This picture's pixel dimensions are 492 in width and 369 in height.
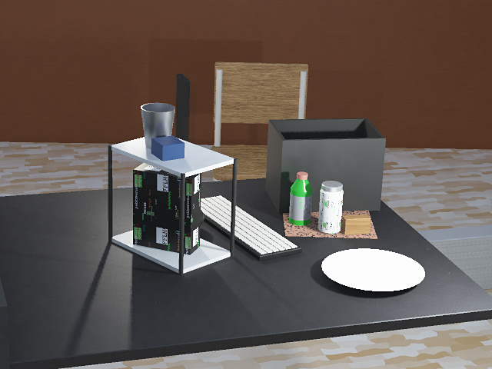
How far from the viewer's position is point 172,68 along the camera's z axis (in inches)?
260.51

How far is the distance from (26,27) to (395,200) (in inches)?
89.51

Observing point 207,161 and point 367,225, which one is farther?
point 367,225

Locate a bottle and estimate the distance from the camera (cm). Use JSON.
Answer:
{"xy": [300, 201], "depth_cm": 319.4}

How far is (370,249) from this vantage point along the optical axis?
3.029 metres

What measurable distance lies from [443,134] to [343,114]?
0.616 meters

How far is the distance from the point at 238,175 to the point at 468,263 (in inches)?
41.51

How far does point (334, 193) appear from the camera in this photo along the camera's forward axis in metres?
3.124

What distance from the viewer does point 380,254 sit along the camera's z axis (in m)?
3.012

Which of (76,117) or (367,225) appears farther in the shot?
(76,117)

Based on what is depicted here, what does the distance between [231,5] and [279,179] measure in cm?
338.2

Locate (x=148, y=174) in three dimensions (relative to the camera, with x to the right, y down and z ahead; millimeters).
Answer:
(-248, -26, 2946)

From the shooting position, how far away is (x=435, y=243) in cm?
487.0

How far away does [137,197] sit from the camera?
298.0 centimetres

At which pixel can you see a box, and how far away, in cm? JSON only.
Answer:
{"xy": [165, 209], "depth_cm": 296.0}

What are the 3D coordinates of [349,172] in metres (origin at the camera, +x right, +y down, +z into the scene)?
(0.295, -0.034, 3.299)

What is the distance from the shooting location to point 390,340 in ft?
14.934

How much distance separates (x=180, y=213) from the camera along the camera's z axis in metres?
2.829

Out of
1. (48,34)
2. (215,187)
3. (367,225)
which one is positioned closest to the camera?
(367,225)
